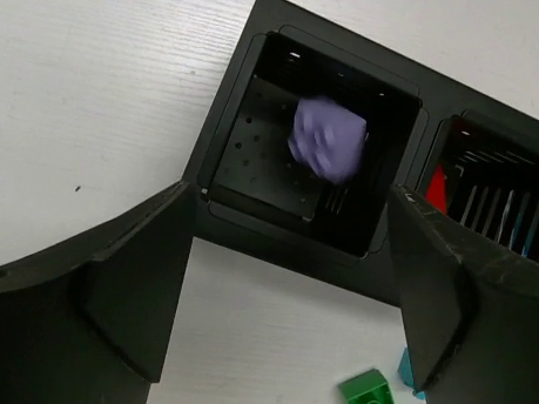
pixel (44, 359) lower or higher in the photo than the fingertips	Lower
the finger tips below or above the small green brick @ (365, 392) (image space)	Above
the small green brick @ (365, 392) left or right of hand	Right
